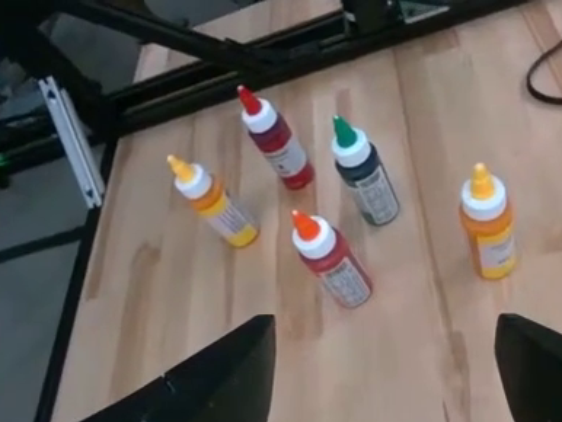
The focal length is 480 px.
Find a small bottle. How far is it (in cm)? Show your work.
Position in the image: (200, 188)
Edge pixels: (197, 212), (223, 186)
Size in the image = sqrt((223 - 197)^2 + (212 - 186)^2) = 37 px
Real size: about 3.2 cm
Distance from the camera = focal length * real size / size in the image = 480 * 3.2 / 37 = 41.5 cm
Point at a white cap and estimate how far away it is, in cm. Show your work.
Position in the image: (313, 248)
Edge pixels: (299, 249), (331, 227)
Size in the image = sqrt((331 - 299)^2 + (249 - 227)^2) = 39 px
Real size: about 2.7 cm
Distance from the camera = focal length * real size / size in the image = 480 * 2.7 / 39 = 33.2 cm
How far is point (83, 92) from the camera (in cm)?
56.8
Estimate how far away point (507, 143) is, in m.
0.425
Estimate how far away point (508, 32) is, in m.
0.488
